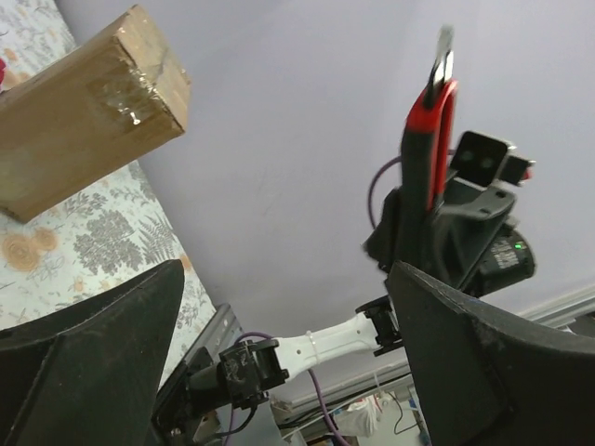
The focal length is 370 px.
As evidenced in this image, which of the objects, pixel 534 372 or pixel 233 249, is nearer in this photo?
pixel 534 372

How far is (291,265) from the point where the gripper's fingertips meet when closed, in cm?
65.7

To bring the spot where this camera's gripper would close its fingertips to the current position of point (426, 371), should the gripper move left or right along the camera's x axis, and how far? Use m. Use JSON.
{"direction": "right", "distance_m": 0.043}

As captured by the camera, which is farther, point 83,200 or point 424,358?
point 83,200

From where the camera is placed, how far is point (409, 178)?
181 millimetres

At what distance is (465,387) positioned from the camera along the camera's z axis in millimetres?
87

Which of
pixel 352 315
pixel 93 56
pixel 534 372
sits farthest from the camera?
pixel 352 315

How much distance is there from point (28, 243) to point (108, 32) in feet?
0.796

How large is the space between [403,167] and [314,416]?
791mm

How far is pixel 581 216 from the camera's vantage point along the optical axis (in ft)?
2.408

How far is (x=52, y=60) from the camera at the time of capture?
0.606m

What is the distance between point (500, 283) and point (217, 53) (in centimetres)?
67.1

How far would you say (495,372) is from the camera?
74mm

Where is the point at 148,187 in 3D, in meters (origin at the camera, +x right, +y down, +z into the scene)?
(-0.286, -0.079, 0.732)

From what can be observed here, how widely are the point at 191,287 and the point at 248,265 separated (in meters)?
0.144

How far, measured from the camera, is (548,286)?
0.766 metres

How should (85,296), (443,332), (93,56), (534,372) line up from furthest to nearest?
(85,296) → (93,56) → (443,332) → (534,372)

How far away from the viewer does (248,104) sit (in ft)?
2.467

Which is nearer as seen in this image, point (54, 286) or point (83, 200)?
point (54, 286)

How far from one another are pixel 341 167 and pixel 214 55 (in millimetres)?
349

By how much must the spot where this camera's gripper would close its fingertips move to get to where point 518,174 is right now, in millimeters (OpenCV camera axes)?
(191, -61, 151)

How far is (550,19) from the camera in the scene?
676 mm

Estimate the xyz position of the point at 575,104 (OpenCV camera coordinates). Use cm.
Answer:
(55.1, -23.6, 69.6)

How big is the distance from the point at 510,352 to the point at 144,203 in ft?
2.298

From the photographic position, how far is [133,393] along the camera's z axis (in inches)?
4.10

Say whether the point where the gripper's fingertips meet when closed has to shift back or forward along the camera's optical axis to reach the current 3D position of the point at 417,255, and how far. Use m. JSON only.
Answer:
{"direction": "forward", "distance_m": 0.072}

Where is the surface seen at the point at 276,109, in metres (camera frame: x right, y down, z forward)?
(-0.028, -0.241, 0.748)
